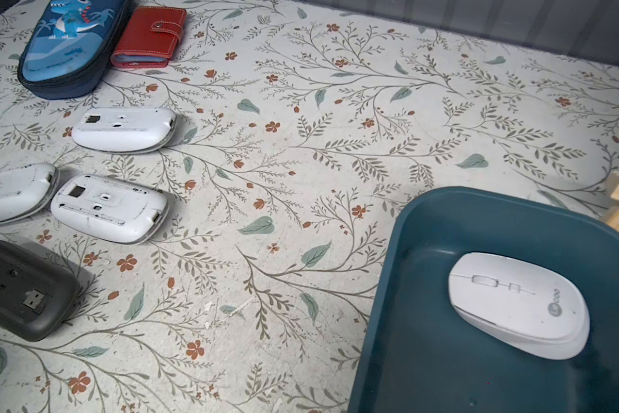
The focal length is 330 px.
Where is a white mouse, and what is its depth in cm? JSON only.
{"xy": [510, 297], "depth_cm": 23.1}
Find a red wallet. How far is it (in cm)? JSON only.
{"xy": [151, 36], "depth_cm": 43.1}
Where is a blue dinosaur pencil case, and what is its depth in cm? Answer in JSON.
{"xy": [83, 22], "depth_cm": 41.7}
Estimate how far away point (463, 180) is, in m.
0.33
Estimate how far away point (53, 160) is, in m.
0.36
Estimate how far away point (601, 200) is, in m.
0.31
